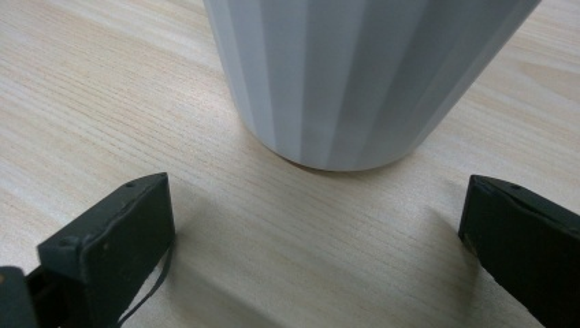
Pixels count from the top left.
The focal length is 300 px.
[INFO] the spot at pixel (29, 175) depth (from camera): 4.3 inches
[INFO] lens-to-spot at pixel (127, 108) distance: 4.9 inches
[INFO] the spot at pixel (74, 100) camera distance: 4.9 inches
